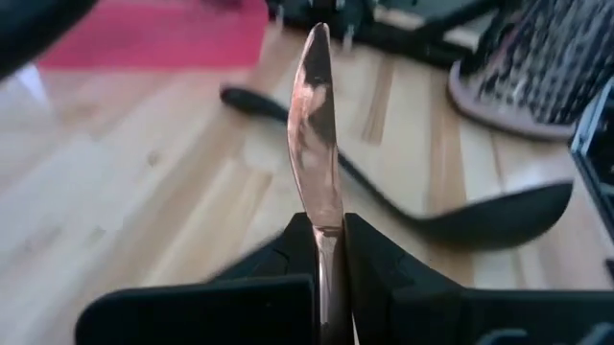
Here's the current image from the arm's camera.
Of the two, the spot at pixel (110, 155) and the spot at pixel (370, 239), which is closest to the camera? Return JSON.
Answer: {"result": "spot at pixel (370, 239)"}
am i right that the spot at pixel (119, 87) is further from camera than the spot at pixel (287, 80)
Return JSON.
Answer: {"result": false}
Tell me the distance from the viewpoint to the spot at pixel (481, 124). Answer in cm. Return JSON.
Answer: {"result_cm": 38.0}
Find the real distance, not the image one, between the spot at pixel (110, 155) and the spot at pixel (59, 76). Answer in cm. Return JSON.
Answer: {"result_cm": 13.7}
